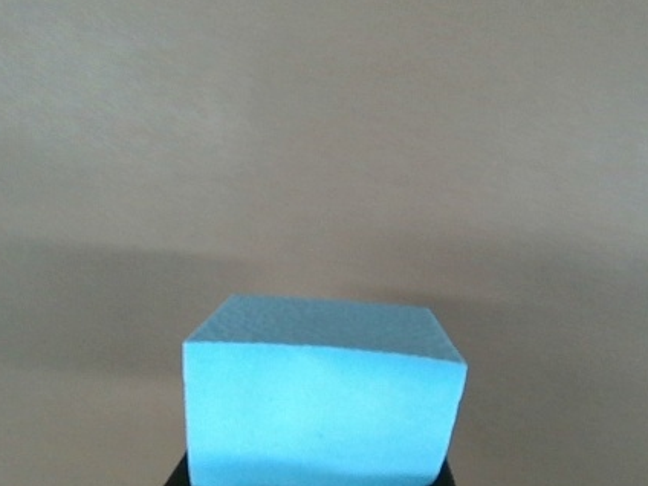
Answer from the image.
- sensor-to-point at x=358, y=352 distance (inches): 4.7
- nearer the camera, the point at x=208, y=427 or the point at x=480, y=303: point at x=208, y=427
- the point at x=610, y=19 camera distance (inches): 11.4
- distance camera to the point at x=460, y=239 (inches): 11.8
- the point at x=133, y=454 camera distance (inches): 12.3
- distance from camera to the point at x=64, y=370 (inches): 12.1
